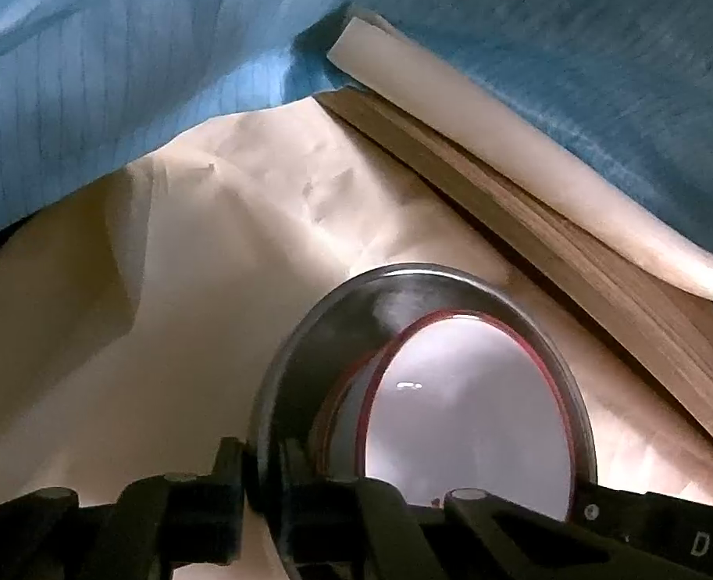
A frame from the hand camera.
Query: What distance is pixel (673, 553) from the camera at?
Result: 127 mm
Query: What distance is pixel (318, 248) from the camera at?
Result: 233 mm
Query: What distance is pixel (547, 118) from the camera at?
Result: 211 mm
